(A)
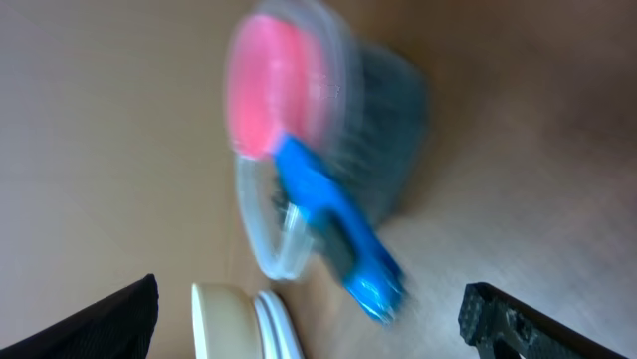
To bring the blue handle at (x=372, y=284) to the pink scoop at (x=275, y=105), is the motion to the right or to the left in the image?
left

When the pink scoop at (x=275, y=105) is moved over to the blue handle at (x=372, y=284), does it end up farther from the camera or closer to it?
closer

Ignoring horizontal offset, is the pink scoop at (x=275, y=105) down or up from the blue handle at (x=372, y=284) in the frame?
up

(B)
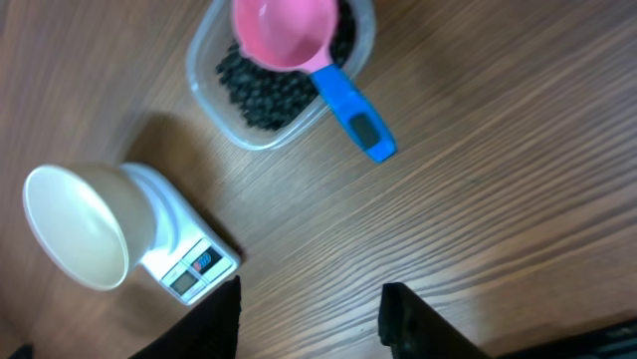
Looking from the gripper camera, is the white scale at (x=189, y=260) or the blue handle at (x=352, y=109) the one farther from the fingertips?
the white scale

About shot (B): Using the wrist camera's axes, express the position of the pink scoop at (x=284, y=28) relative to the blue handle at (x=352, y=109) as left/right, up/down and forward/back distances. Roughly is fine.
left by 5 centimeters / up by 7 centimeters / forward by 1 centimeter

